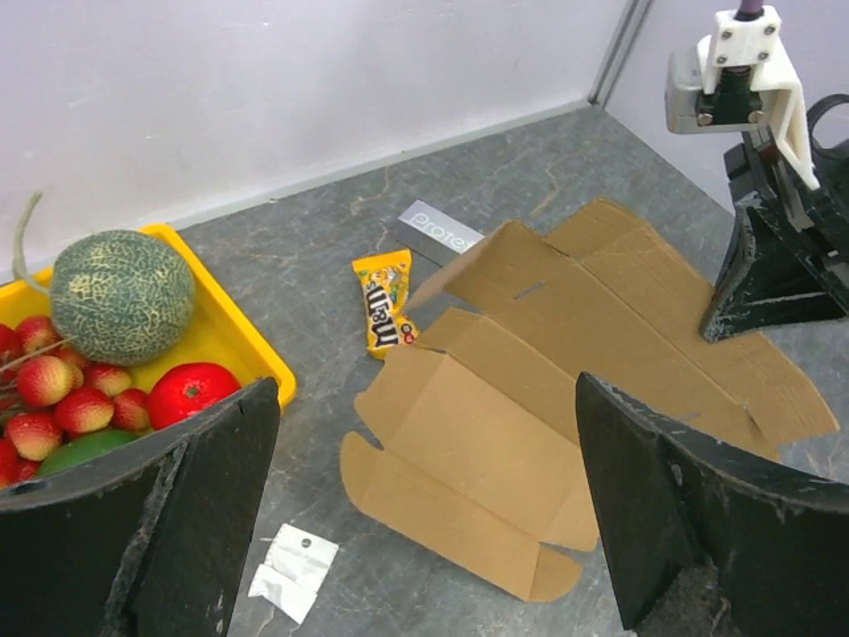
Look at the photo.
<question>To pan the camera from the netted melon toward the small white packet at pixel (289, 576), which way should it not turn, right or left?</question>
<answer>left</answer>
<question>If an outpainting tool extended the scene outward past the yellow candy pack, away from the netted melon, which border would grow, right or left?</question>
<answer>right</answer>
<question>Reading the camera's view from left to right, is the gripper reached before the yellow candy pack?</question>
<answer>no</answer>
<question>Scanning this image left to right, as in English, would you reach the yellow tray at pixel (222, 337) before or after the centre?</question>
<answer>before</answer>
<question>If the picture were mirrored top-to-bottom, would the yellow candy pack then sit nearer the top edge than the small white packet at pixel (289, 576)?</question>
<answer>no</answer>
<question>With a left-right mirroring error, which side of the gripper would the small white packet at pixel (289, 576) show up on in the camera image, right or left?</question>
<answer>right</answer>
